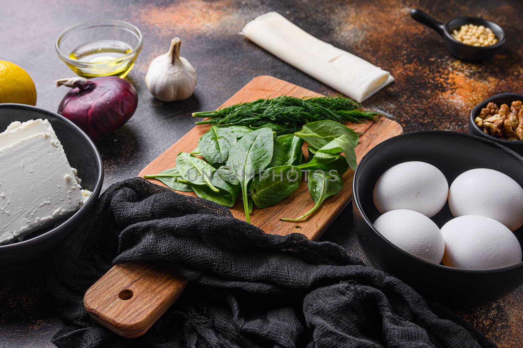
- camera depth of pixel (241, 212): 55.8 centimeters
- greater camera distance (the black ceramic bowl at (456, 44), the white egg at (412, 189)): the black ceramic bowl
- range to pixel (46, 295): 51.8 centimeters
- the red onion depth: 61.4 centimeters
- the glass bowl of olive oil at (100, 47) depth value: 72.4 centimeters
- the fresh dill sprig observed depth: 62.5 centimeters
- camera-to-pixel (317, 270) distance: 49.4 centimeters
- est. distance the fresh dill sprig at (288, 112) to the glass bowl of olive oil at (100, 47): 24.1 centimeters
